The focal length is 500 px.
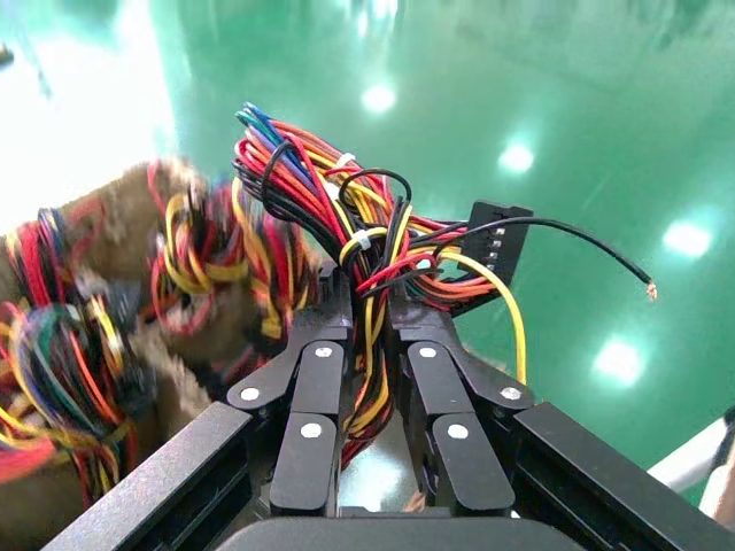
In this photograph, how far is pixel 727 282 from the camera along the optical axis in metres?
1.50

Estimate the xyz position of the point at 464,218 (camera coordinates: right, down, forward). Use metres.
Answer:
(0.312, -0.185, 1.660)

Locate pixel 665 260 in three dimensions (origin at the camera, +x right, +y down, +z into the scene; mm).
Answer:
(893, -46, 1562)

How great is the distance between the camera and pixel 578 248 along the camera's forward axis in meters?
1.59

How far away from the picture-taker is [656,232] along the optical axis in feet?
5.36

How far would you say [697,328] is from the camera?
1.40m

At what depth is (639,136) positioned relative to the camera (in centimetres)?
196.2

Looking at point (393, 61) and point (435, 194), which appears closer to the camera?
point (435, 194)

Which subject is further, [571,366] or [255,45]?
[255,45]

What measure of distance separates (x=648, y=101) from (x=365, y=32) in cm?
132.3

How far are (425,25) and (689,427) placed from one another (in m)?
2.18

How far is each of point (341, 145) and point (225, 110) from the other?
53.2cm

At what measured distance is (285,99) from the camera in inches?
82.79

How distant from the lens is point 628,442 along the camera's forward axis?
1183 mm

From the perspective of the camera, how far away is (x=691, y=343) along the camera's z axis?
137.0 centimetres

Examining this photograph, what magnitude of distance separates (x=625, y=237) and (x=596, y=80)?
97.8cm
